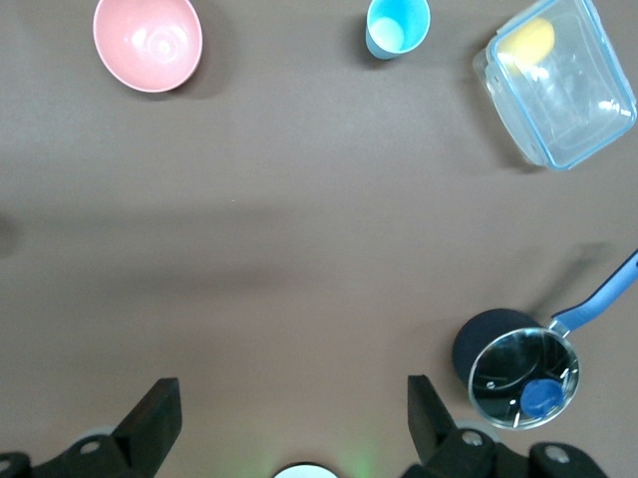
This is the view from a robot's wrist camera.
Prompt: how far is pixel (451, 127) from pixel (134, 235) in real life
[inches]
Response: 19.8

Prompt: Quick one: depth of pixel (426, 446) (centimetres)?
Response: 12.2

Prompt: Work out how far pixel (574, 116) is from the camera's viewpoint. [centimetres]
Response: 51.5

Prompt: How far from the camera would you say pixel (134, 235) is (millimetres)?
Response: 587

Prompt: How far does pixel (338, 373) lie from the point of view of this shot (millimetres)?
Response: 652

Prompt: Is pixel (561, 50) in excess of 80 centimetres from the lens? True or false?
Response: false

